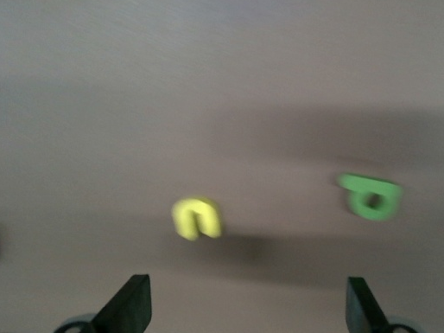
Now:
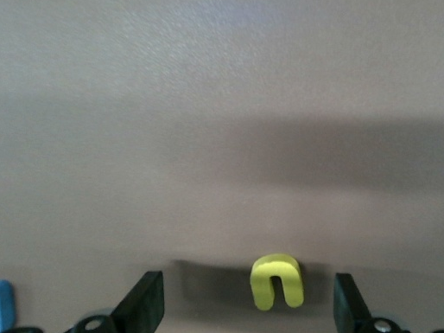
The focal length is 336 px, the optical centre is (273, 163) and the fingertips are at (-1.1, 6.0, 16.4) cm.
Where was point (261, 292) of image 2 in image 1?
[186, 224]
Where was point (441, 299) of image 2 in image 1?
[320, 230]
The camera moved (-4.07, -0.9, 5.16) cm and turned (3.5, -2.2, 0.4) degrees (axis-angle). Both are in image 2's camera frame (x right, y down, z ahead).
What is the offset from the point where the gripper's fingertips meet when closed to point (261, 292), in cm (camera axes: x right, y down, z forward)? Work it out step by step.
In image 1: (186, 224)
Lens distortion: small
With the camera's turn undone = (186, 224) rotated by (-3.5, 2.2, -0.4) degrees = (199, 245)
Parallax in x = 199 − 261 = -62 px
Pixels from centre = 199 − 273 = -74 px
Depth = (focal length × move right − pixels from centre × move ahead) / parallax = (336 × (-4.07) − (-74) × 5.16) / (-62) = (-1367.52 − (-381.84)) / (-62) = -985.68 / (-62) = 15.9 cm
Right of the camera = (x − centre x) × depth / focal length = (261 − 273) × 15.9 / 336 = -0.6 cm
Down from the camera = (y − centre y) × depth / focal length = (292 − 163) × 15.9 / 336 = 6.1 cm
Offset = (right, down, depth) − fingertips = (-0.6, 6.1, 15.9) − (-1.1, 6.0, 16.4) = (0.5, 0.1, -0.5) cm
Between the fingers? yes
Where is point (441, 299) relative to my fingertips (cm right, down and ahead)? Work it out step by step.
In image 1: (320, 230)
Lens distortion: small
With the camera's turn undone = (320, 230) rotated by (-3.5, 2.2, -0.4) degrees = (335, 252)
Parallax in x = 335 − 441 = -106 px
Pixels from centre = 335 − 273 = 62 px
Depth = (focal length × move right − pixels from centre × move ahead) / parallax = (336 × (-4.07) − 62 × 5.16) / (-106) = (-1367.52 − 319.92) / (-106) = -1687.44 / (-106) = 15.9 cm
Right of the camera ≈ 8.1 cm
Down from the camera ≈ 6.5 cm
Offset = (right, down, depth) − fingertips = (8.1, 6.5, 15.9) − (-1.1, 6.0, 16.4) = (9.2, 0.5, -0.5) cm
Between the fingers? no
